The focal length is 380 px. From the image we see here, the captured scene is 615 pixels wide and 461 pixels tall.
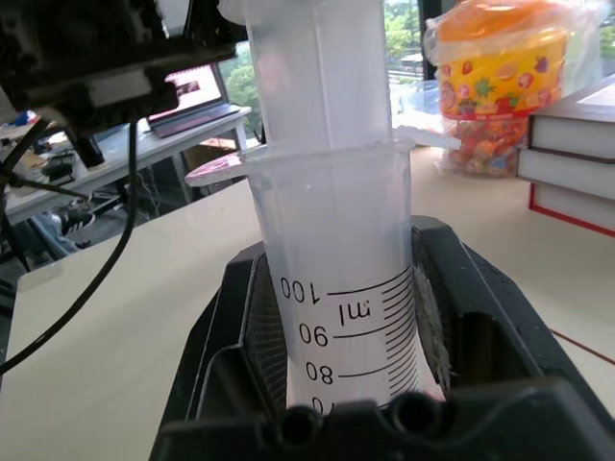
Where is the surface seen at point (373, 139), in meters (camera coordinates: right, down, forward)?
(0.013, -0.017, 0.071)

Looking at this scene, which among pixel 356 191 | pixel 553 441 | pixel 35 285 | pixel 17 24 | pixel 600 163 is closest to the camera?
pixel 553 441

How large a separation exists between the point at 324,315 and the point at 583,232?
405mm

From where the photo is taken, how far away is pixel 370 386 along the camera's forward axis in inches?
3.26

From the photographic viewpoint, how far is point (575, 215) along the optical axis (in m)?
0.36

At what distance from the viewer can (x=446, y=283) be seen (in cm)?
6.5

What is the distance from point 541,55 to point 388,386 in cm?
45.5

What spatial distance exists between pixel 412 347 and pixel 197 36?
0.11 metres

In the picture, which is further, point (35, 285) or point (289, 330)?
point (35, 285)

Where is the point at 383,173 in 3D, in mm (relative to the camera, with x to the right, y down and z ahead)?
(15, -10, 70)

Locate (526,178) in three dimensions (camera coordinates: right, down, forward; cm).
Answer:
(22.9, -5.3, 38.4)

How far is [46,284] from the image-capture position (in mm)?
449

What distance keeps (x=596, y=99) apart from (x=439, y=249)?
407 millimetres

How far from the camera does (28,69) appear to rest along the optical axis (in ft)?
0.33

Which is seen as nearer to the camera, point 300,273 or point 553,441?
point 553,441

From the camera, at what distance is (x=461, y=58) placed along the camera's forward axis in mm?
433

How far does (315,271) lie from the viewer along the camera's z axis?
7.5 centimetres

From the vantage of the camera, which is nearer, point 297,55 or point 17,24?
point 297,55

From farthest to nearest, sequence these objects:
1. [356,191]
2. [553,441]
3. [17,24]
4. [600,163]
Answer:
[600,163], [17,24], [356,191], [553,441]

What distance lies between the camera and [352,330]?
0.258 ft

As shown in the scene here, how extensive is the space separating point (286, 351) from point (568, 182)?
0.38 meters

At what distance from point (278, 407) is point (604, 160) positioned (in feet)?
1.23

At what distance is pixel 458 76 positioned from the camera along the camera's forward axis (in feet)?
1.45
